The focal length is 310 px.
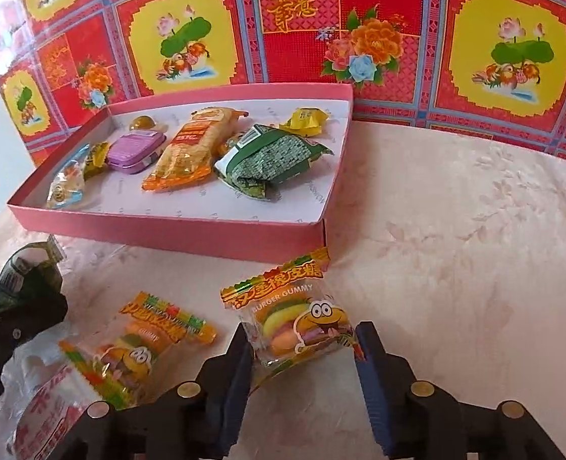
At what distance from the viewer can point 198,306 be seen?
0.14 m

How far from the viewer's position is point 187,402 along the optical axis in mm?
68

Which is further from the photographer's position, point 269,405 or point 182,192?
point 182,192

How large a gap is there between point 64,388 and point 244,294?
0.09 metres

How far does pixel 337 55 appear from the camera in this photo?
0.22 metres

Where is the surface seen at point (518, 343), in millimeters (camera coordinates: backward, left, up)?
(-103, -106, -50)

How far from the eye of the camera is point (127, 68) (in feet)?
0.87

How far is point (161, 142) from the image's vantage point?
0.24 meters

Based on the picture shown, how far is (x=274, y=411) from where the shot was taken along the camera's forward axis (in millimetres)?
105

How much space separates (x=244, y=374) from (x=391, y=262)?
9.5 cm

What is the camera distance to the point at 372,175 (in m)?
0.20

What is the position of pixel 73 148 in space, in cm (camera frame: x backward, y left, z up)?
(-26.7, 22.3, 8.9)

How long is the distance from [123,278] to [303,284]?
11.1cm

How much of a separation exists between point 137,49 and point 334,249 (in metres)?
0.27

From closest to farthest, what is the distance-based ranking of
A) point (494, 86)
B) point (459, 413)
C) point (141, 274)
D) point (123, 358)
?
point (459, 413), point (123, 358), point (141, 274), point (494, 86)

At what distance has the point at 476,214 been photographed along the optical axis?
0.529 ft

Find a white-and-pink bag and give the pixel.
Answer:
(45,422)

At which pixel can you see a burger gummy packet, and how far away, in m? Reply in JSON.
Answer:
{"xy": [297, 325], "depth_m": 0.101}

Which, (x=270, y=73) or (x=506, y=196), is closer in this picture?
(x=506, y=196)
